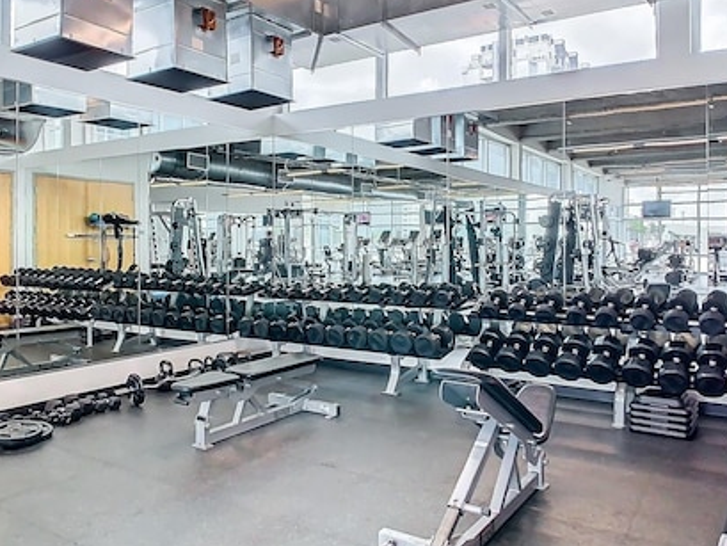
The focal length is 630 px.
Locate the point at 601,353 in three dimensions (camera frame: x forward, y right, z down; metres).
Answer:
(4.43, 1.67, 0.55)

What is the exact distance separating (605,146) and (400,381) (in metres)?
2.80

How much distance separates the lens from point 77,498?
3250 millimetres

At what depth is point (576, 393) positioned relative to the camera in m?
5.29

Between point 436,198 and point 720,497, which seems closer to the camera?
point 720,497

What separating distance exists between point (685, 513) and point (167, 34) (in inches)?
166

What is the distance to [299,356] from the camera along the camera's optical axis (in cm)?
534

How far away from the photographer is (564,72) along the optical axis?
5233 mm

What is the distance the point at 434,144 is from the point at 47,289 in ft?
13.0

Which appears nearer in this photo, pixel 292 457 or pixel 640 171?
pixel 292 457

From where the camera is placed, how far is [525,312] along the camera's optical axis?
512cm

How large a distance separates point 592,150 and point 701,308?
5.66 ft

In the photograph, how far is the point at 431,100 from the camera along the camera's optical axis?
19.2 feet

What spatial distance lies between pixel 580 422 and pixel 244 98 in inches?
143

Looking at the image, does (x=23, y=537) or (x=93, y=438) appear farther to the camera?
(x=93, y=438)

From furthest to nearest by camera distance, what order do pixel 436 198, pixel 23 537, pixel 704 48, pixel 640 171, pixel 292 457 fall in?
pixel 436 198
pixel 640 171
pixel 704 48
pixel 292 457
pixel 23 537

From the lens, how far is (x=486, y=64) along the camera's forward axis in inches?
222

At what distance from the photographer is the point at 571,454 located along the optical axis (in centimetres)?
397

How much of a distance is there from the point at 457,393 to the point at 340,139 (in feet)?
14.7

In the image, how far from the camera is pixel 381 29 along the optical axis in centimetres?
580

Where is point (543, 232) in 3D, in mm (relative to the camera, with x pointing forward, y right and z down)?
(5852, 1676, -388)

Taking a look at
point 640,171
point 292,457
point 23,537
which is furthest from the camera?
point 640,171

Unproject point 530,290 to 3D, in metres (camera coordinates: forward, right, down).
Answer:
(5.58, 1.48, 0.15)
